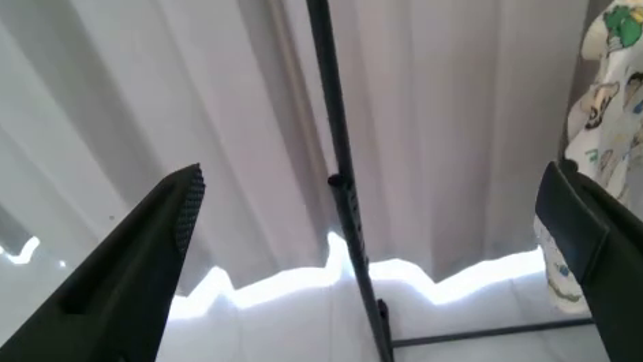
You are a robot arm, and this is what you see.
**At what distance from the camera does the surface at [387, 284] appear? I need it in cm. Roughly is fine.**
128 centimeters.

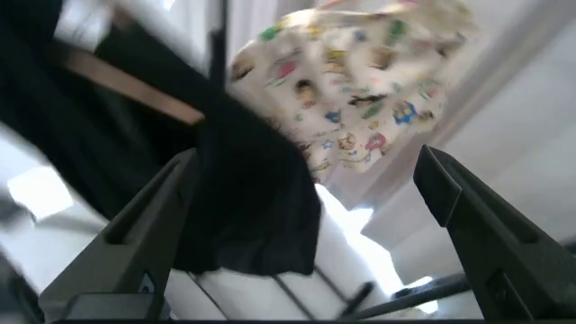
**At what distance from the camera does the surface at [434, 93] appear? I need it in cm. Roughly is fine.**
49 centimeters.

